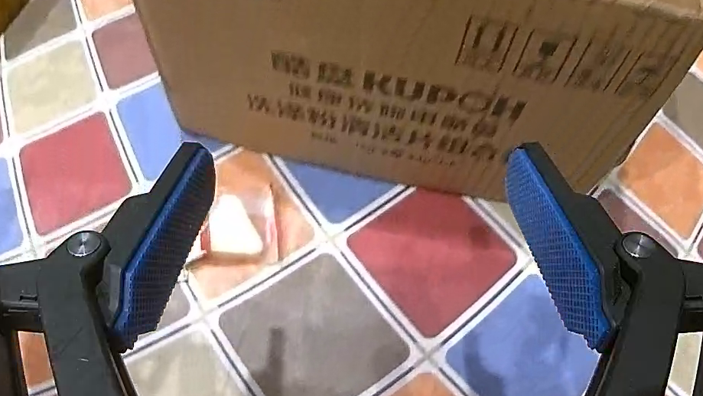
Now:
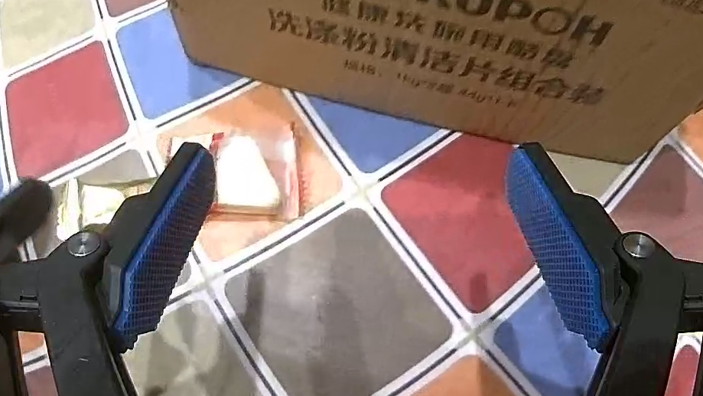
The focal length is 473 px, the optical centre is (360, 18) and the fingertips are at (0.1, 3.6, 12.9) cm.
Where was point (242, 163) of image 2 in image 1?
[229, 217]
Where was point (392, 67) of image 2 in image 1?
[350, 138]
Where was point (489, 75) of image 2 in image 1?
[430, 143]
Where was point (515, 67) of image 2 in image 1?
[451, 137]
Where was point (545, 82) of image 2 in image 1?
[478, 147]
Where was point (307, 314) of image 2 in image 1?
[288, 340]
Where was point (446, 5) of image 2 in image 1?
[387, 93]
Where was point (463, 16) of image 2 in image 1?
[401, 100]
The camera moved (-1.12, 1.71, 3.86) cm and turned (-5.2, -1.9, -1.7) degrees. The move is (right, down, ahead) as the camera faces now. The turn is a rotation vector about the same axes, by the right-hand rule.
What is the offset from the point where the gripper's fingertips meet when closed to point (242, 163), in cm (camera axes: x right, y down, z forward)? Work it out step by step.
In image 1: (229, 217)
Lens distortion: too large to triangulate
Estimated depth ~ 18.4 cm
Right of the camera ~ -4.9 cm
Down from the camera ~ 6.0 cm
From the fingertips = (right, down, depth) - fingertips = (-4.9, 6.0, 18.4) - (0.1, 3.6, 12.9) = (-5.0, 2.4, 5.5) cm
Is that point where the fingertips would close? no
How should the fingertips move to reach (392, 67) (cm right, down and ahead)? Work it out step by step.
In image 1: (350, 138)
Lens distortion: small
Without the rotation = (350, 138) rotated by (5.2, 1.9, 1.7) degrees = (363, 93)
Parallax in x = 363 - 392 = -29 px
Pixels from centre = 363 - 360 = 3 px
Depth = (focal length * move right - pixels from centre * move ahead) / parallax = (473 * (-1.12) - 3 * 3.86) / (-29) = (-529.76 - 11.58) / (-29) = -541.34 / (-29) = 18.7 cm
Right of the camera = (x - centre x) * depth / focal length = (392 - 360) * 18.7 / 473 = 1.3 cm
Down from the camera = (y - centre y) * depth / focal length = (67 - 18) * 18.7 / 473 = 1.9 cm
From the fingertips = (right, down, depth) - fingertips = (1.3, 1.9, 18.7) - (0.1, 3.6, 12.9) = (1.2, -1.7, 5.8) cm
Is that point where the fingertips would close? no
